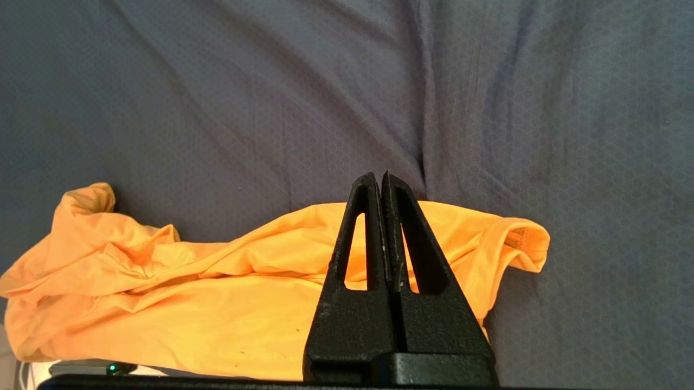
1. 800 millimetres — is the spot at pixel (x=38, y=87) closer than that to the camera?
yep
2. Compare the depth of the garment seen at (x=216, y=292) and the spot at pixel (x=180, y=90); which is closer to the camera?
the garment seen at (x=216, y=292)
3. What is the distance between the camera and the spot at pixel (x=564, y=76) in millimetres?
about 294 millimetres
4. What is the distance between the camera and the spot at pixel (x=107, y=69) in millimetres?
about 421 millimetres
